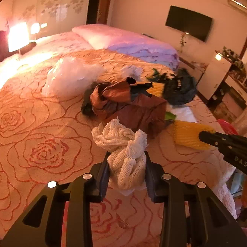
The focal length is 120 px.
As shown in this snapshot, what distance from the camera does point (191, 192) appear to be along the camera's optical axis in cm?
5.7

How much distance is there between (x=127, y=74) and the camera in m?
0.222

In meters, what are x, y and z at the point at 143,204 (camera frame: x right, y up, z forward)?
(0.024, -0.099, 0.119)

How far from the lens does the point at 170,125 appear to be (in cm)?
21.1

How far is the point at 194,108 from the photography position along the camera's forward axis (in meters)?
0.268

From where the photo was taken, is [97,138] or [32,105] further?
[32,105]

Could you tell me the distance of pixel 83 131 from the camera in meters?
0.170

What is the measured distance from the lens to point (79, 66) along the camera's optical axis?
0.176 metres

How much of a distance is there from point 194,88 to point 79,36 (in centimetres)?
165.0

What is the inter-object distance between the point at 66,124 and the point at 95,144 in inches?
2.35

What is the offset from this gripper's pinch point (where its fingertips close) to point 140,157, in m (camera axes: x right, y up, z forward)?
(0.012, 0.010, -0.036)

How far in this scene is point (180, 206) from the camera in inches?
1.67

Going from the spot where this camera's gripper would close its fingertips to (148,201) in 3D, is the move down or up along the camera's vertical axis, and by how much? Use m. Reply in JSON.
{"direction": "down", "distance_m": 0.060}

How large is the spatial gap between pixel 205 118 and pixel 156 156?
19.7 cm

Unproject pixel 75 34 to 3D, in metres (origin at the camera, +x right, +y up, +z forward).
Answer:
(-0.726, 1.342, 1.274)

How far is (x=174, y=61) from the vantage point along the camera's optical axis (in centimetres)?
105.5

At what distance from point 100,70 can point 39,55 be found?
3.414 feet

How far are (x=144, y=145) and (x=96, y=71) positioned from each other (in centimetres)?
14.5

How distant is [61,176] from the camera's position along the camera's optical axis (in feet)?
0.399

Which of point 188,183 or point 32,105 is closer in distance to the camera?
point 188,183

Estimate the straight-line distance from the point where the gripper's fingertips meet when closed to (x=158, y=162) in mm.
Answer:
61

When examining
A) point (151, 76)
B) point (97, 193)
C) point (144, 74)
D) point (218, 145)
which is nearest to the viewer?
point (97, 193)

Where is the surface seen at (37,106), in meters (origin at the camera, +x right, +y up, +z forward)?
(-0.167, 0.033, 0.180)

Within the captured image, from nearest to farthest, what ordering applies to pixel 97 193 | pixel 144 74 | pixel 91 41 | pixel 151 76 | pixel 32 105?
pixel 97 193 → pixel 32 105 → pixel 151 76 → pixel 144 74 → pixel 91 41

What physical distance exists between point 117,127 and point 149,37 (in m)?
1.455

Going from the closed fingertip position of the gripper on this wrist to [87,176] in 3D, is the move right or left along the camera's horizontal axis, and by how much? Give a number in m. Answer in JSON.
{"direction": "left", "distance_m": 0.028}

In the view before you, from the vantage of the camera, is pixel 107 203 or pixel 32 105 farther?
pixel 32 105
